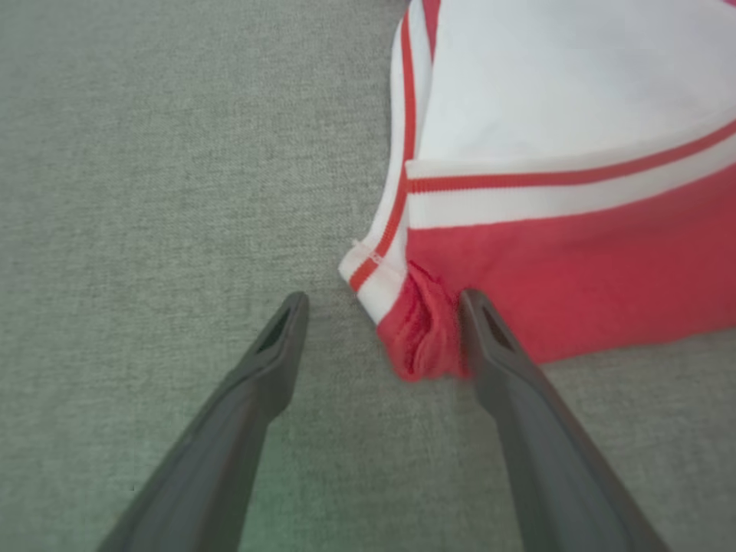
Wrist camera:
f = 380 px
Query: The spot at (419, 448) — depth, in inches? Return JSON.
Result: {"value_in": 3.6}
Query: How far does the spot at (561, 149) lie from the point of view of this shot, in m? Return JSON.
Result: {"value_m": 0.121}
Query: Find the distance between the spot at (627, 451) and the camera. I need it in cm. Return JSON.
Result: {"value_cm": 8.9}
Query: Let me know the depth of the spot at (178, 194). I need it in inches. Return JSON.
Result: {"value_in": 4.8}
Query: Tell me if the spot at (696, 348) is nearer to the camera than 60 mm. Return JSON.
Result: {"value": false}
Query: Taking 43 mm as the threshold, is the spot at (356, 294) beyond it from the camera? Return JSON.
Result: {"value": true}
